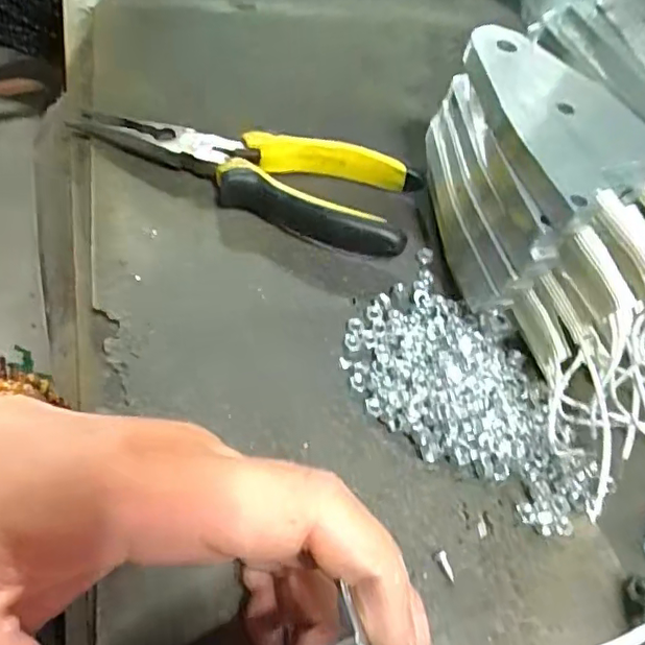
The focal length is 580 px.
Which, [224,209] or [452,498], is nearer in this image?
[452,498]

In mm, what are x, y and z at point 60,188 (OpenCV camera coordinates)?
(-146, -74, 324)

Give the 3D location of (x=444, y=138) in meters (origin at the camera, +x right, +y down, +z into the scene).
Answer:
(0.066, -0.100, 0.317)

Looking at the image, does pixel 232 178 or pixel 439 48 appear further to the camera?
pixel 439 48

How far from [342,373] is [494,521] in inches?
3.43

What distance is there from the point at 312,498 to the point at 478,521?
11.8 cm

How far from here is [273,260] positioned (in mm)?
297

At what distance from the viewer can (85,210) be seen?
29.8cm

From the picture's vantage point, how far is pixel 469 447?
0.241 meters

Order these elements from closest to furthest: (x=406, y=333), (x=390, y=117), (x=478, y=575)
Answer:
1. (x=478, y=575)
2. (x=406, y=333)
3. (x=390, y=117)

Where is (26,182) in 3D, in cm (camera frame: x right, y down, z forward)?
(-71.9, -34.1, 141.9)

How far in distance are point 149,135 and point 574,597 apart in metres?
0.293

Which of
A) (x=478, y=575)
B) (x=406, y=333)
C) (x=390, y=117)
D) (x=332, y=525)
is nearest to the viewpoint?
(x=332, y=525)

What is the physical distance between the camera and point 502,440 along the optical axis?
24.2cm

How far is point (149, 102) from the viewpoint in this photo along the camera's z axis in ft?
1.312

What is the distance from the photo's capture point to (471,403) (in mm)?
245

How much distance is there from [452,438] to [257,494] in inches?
5.09

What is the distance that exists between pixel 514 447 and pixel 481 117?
0.168m

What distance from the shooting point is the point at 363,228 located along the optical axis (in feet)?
0.965

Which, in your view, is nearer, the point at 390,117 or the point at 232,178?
the point at 232,178

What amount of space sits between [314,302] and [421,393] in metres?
0.073

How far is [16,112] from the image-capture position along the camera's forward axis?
1430 mm

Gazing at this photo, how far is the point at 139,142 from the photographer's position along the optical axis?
0.316 metres
